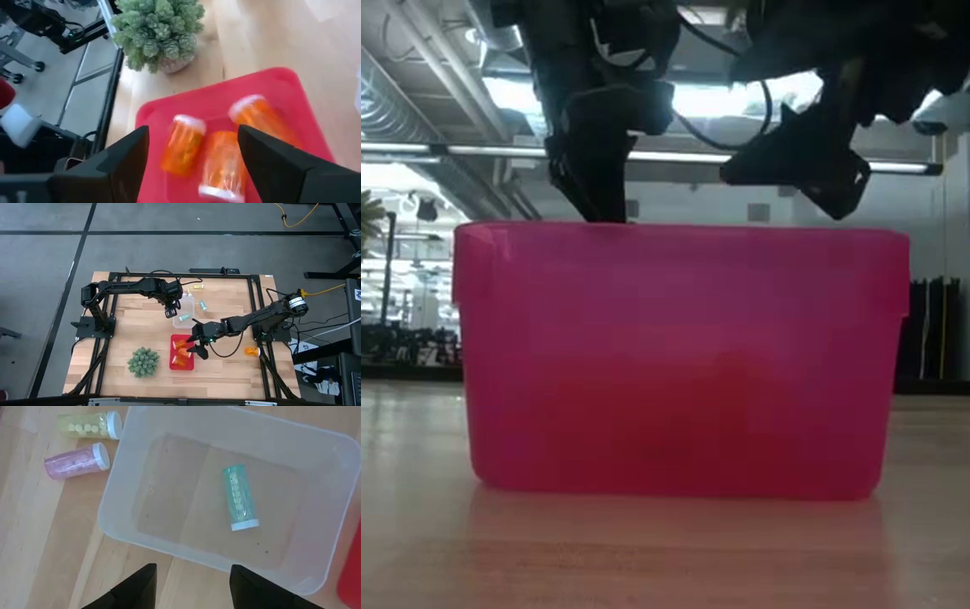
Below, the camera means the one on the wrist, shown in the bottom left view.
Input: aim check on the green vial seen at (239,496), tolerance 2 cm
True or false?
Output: False
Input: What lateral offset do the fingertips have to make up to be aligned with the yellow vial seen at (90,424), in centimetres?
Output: Left by 9.9 cm
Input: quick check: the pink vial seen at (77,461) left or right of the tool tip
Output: Left
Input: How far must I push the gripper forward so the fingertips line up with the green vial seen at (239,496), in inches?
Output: 5.0 in
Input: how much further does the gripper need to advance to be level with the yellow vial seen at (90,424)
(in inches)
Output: 6.7 in
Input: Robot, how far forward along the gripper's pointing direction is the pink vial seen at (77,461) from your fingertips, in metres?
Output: 0.151 m
